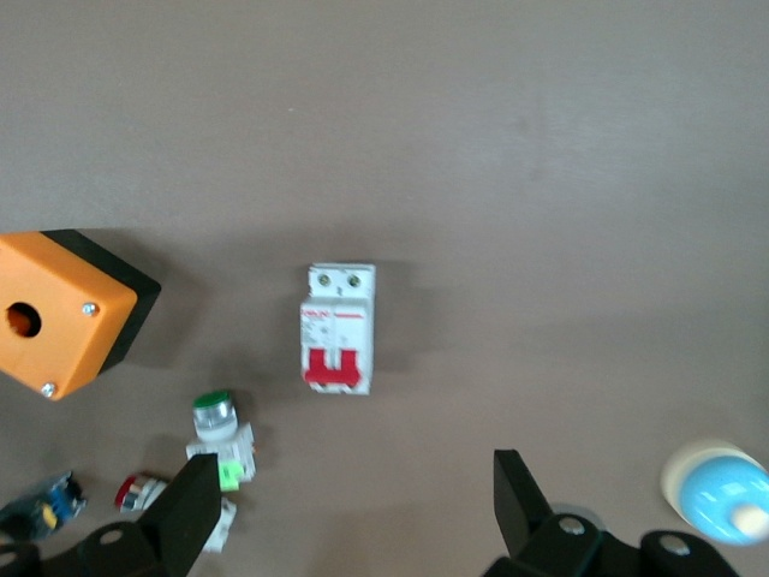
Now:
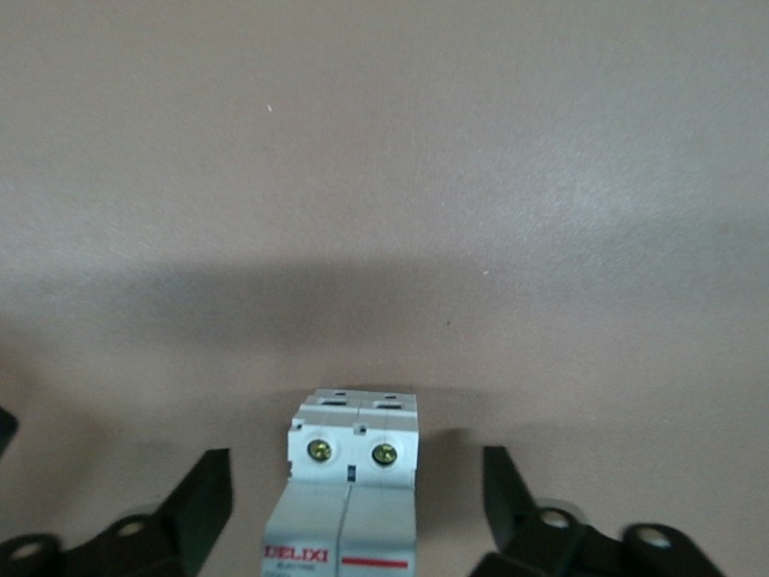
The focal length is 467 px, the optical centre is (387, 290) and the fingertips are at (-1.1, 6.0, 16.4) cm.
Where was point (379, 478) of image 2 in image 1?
[352, 292]
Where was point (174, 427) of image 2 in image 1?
[243, 283]
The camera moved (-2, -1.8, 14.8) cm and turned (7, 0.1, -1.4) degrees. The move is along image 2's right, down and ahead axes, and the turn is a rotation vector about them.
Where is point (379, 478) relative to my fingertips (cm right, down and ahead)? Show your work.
Same point in image 1: (352, 292)
Lens distortion: small
Corrected for the turn = (352, 292) rotated by (-7, -0.1, 1.4) degrees = (350, 348)
Disparity in y = 348 − 478 = -130 px
Pixels from centre = 348 − 290 = 58 px
Depth = (focal length × move down − pixels from centre × move ahead) / disparity = (467 × (-1.8) − 58 × 14.8) / (-130) = (-840.6 − 858.4) / (-130) = -1699 / (-130) = 13.1 cm
Right of the camera = (x − centre x) × depth / focal length = (379 − 387) × 13.1 / 467 = -0.2 cm
Down from the camera = (y − centre y) × depth / focal length = (478 − 290) × 13.1 / 467 = 5.3 cm
From the fingertips = (right, down, depth) − fingertips = (-0.2, 5.3, 13.1) − (-1.1, 6.0, 16.4) = (0.9, -0.7, -3.3) cm
Between the fingers? maybe
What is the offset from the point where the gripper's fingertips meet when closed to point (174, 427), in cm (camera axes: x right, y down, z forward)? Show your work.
Same point in image 1: (243, 283)
Lens distortion: small
Corrected for the turn = (243, 283) rotated by (-7, -0.1, 1.4) degrees = (241, 337)
Disparity in y = 337 − 427 = -90 px
Pixels from centre = 337 − 290 = 47 px
Depth = (focal length × move down − pixels from centre × move ahead) / disparity = (467 × (-1.8) − 47 × 14.8) / (-90) = (-840.6 − 695.6) / (-90) = -1536.2 / (-90) = 17.1 cm
Right of the camera = (x − centre x) × depth / focal length = (174 − 387) × 17.1 / 467 = -7.8 cm
Down from the camera = (y − centre y) × depth / focal length = (427 − 290) × 17.1 / 467 = 5.0 cm
From the fingertips = (right, down, depth) − fingertips = (-7.8, 5.0, 17.1) − (-1.1, 6.0, 16.4) = (-6.7, -1.0, 0.7) cm
Between the fingers? no
